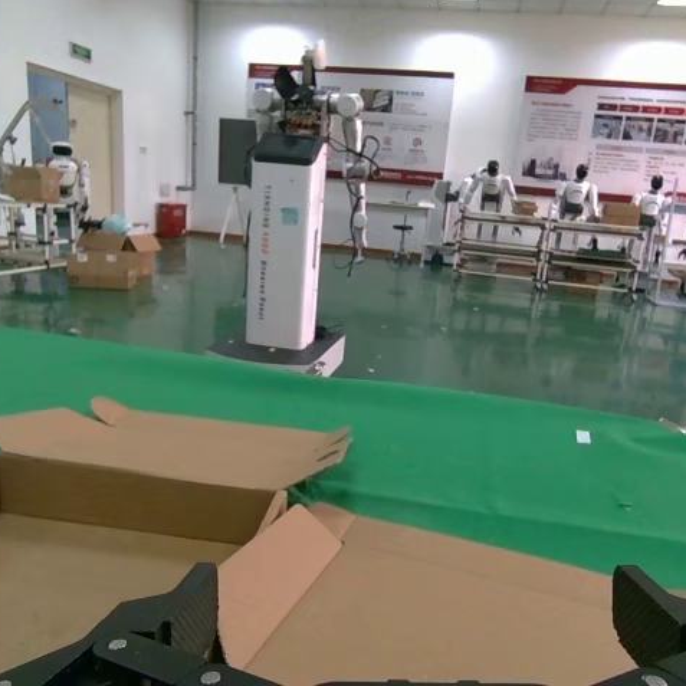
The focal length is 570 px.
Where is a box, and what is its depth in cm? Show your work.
Pixel: (29, 183)
Edges: (5, 184), (59, 184)
Size in pixels = 59 - 5 = 54 px
Actual size ~ 42.5 cm
Distance from the camera = focal length * actual size / size in pixels = 570 * 42.5 / 54 = 448.6 cm
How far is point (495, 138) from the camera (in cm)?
633.4
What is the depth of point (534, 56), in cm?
607.8
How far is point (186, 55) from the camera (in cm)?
676.0
